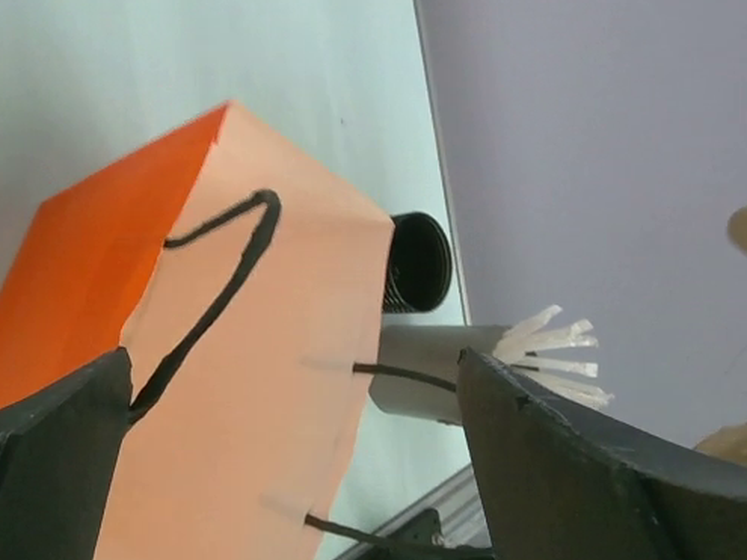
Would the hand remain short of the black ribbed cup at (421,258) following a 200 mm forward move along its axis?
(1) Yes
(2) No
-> 1
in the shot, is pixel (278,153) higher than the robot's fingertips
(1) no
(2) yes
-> 2
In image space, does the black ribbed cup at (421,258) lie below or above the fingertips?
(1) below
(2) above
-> 2
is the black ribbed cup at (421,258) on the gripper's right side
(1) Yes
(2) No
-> 1
